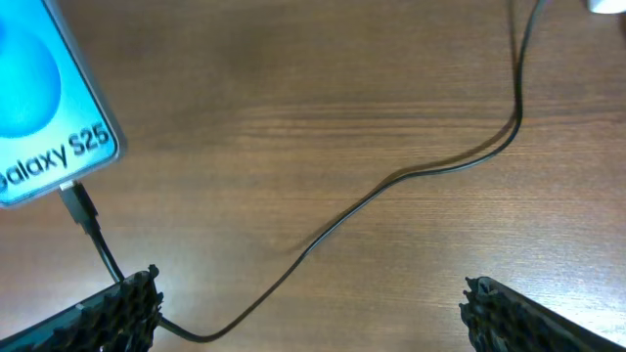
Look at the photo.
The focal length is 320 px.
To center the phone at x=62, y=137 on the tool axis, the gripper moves 11.2 cm to the left and 2.8 cm up.
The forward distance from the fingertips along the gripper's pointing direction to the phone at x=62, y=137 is 6.4 cm.
